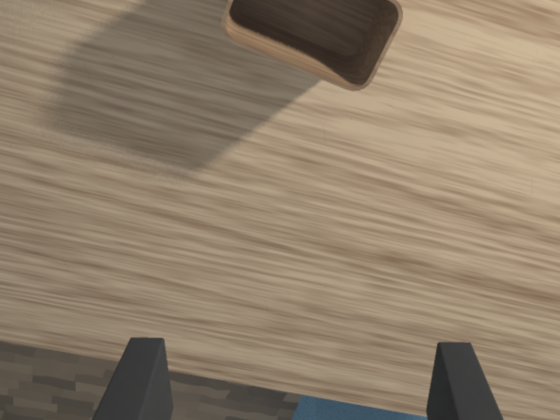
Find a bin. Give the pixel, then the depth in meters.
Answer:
[316, 26], 0.466 meters

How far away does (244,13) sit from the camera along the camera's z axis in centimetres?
46.2

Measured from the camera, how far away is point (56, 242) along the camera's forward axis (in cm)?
57.7

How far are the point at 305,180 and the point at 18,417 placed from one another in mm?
1788

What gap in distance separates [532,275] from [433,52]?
251 millimetres

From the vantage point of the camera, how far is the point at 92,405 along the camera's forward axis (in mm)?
1947

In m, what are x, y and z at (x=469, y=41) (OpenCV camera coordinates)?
(0.145, -0.129, 0.473)

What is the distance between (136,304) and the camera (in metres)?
0.615

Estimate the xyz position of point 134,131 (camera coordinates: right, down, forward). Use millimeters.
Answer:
(-118, -64, 517)

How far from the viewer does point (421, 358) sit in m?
0.654

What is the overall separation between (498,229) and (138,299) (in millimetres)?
347

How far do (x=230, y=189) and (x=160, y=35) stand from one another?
0.465ft

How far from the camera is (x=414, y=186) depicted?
54.2 cm

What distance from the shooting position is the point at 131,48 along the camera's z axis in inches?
18.90

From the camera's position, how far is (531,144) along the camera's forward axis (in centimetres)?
51.9
